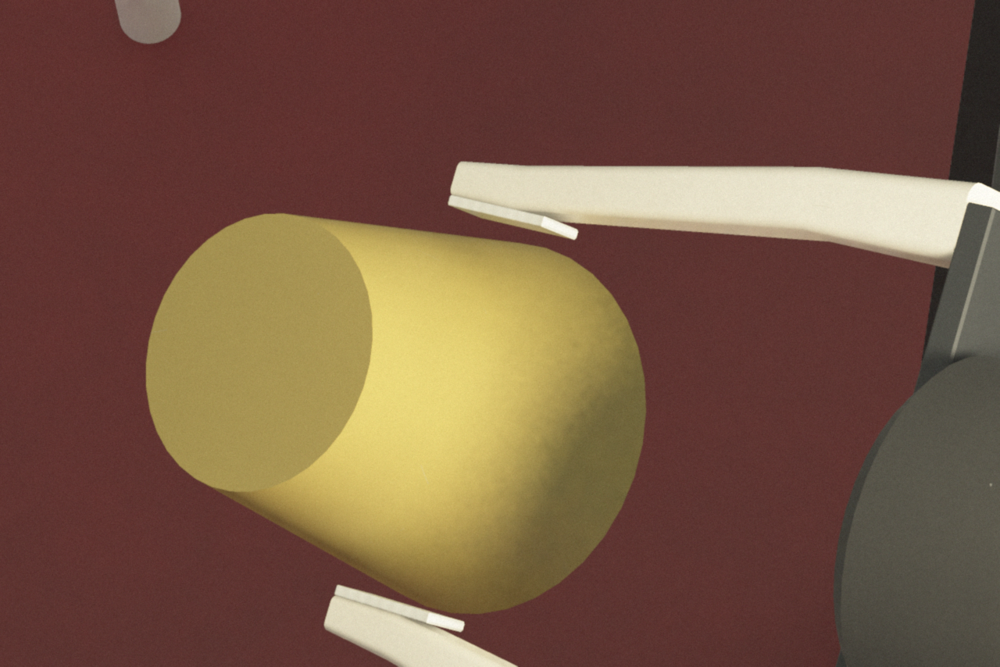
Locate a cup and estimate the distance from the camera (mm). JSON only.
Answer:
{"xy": [404, 400], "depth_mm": 815}

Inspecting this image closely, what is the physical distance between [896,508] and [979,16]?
2.103 feet

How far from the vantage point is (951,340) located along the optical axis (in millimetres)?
773

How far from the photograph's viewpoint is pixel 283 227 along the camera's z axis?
825 mm

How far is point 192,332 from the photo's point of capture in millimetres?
833

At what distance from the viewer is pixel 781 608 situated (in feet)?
6.079

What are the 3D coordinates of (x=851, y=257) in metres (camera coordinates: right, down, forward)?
(0.155, -0.034, 1.919)

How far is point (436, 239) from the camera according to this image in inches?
33.43

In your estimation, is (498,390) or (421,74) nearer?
(498,390)

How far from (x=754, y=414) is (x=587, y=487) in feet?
3.411

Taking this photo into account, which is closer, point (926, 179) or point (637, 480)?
point (926, 179)

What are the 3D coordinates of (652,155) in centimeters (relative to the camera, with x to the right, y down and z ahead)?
(6.8, -7.9, 194.2)

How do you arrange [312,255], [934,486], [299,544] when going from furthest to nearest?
[299,544] → [312,255] → [934,486]

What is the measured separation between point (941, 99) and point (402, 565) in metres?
1.128

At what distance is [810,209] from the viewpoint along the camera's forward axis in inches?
31.36

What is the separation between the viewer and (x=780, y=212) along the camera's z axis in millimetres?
800

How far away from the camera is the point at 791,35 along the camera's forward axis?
1.964 meters

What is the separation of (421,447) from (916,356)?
3.591 feet
